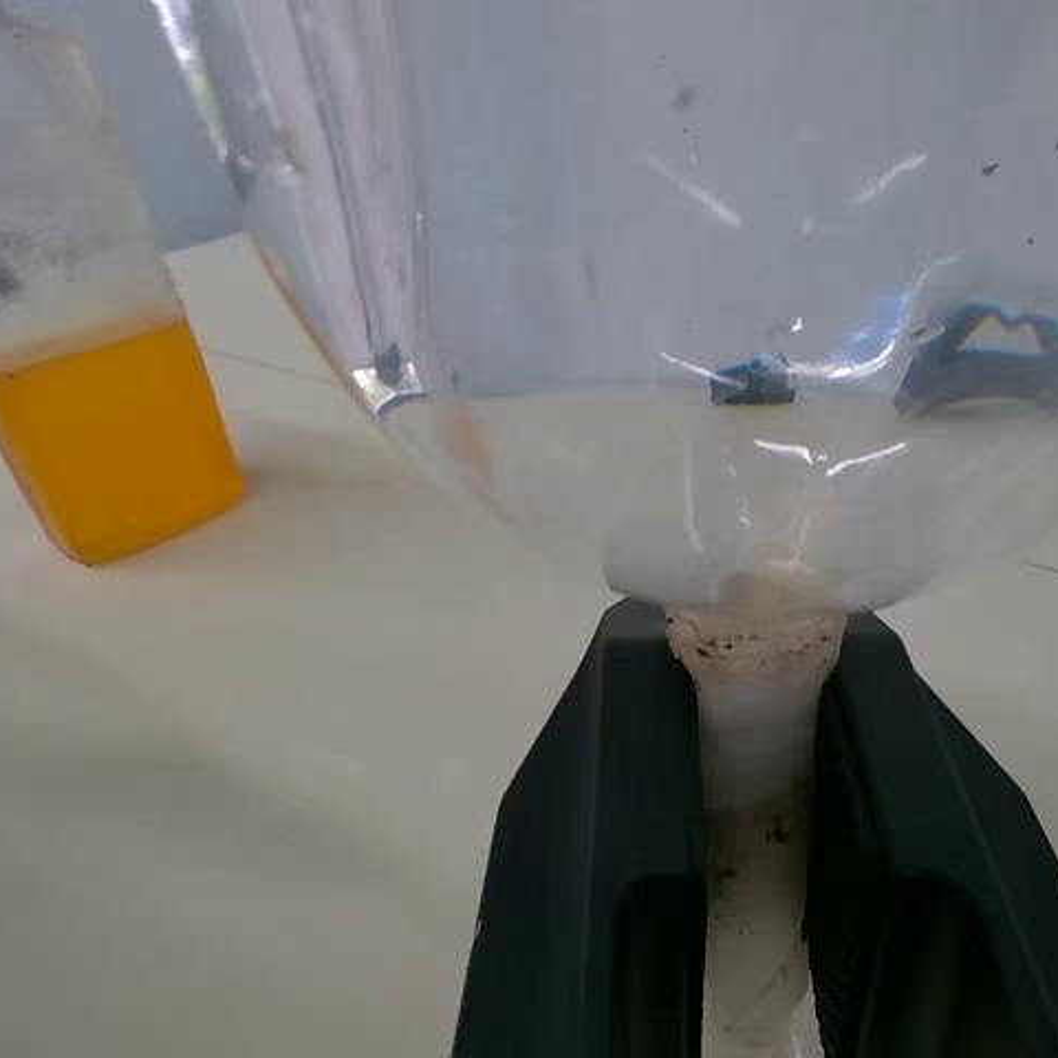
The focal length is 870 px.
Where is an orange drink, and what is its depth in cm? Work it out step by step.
Location: (100, 439)
Opposite edges: (79, 351), (145, 550)
Size in the image = sqrt((145 - 79)^2 + (550 - 351)^2) = 210 px
Physical size ≈ 6.1 cm
Depth = focal length * physical size / size in the image = 870 * 6.1 / 210 = 25.3 cm
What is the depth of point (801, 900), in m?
0.07
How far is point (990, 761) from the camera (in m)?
0.07
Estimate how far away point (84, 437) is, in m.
0.24
